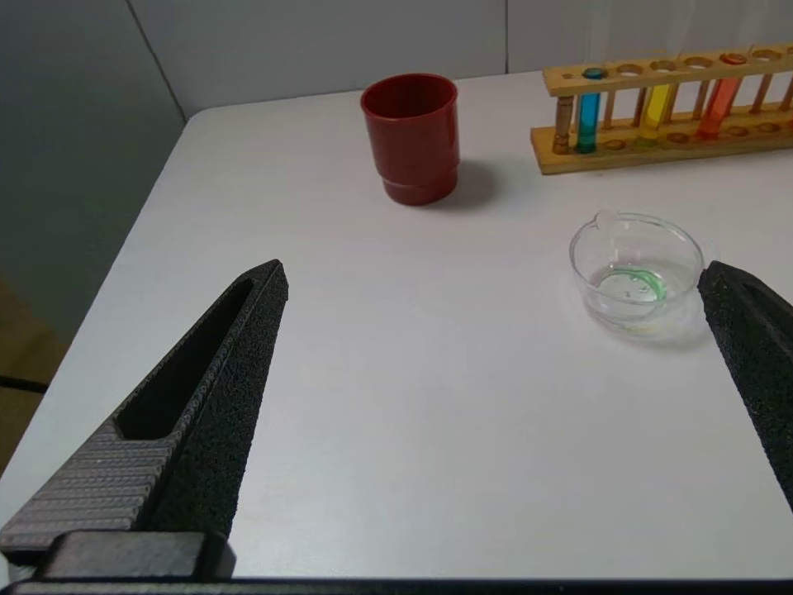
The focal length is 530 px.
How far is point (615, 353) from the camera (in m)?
0.358
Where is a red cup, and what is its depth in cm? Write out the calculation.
Pixel: (409, 102)
Opposite edges: (403, 75), (433, 201)
Span in the image = √((433 − 403)² + (201 − 75)²) = 130 px
Actual span ≈ 11.4 cm
Distance = focal length × actual span / span in the image = 530 × 11.4 / 130 = 46.5 cm
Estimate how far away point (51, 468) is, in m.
0.335
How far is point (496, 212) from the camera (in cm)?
46.7
